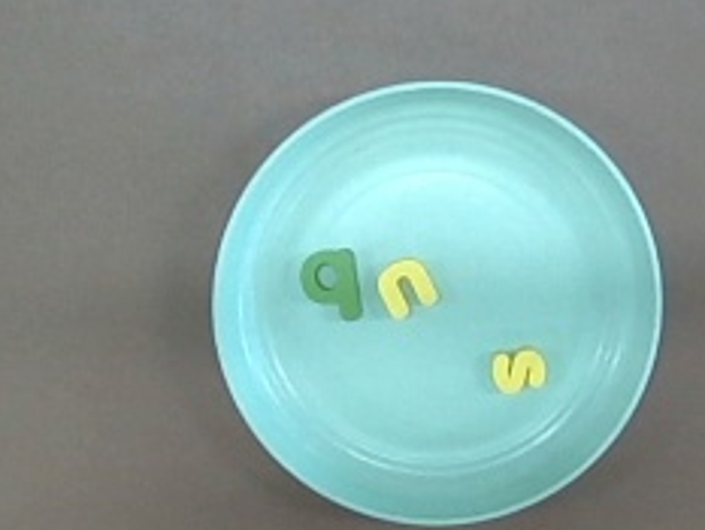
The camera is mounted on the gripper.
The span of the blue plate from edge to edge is 19.8 cm.
